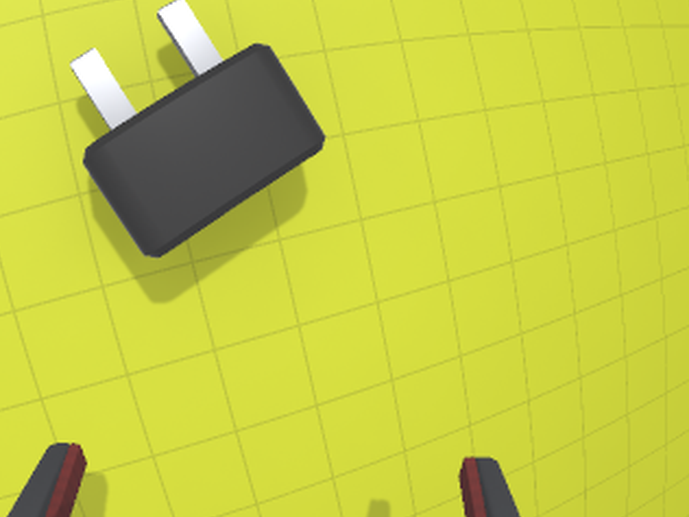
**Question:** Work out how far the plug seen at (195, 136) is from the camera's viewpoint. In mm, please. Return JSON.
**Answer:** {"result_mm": 119}

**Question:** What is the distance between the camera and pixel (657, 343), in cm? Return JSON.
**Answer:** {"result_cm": 20.6}

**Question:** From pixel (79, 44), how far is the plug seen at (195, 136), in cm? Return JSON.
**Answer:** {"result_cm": 4.3}

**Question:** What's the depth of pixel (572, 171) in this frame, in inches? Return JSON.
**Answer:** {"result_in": 7.3}

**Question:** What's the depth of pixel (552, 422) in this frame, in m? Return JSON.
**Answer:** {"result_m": 0.190}

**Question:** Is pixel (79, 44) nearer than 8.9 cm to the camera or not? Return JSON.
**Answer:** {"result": false}

